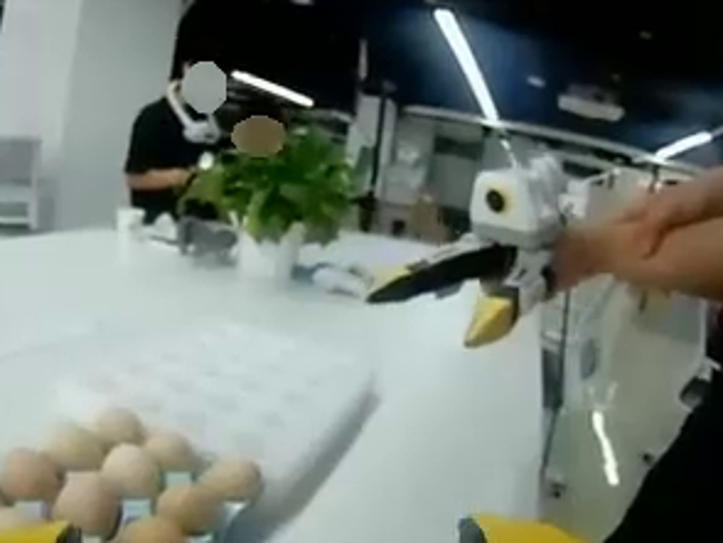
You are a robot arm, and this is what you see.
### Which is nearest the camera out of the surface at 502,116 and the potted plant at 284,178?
The potted plant at 284,178 is nearer the lens.

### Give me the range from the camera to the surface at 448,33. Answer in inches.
The surface at 448,33 sits about 183 in away.

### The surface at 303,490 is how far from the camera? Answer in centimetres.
It's roughly 39 cm from the lens.

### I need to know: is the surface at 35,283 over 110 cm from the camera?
nope

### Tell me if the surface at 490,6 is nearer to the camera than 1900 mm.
nope

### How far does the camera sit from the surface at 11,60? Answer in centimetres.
Close to 306 cm.

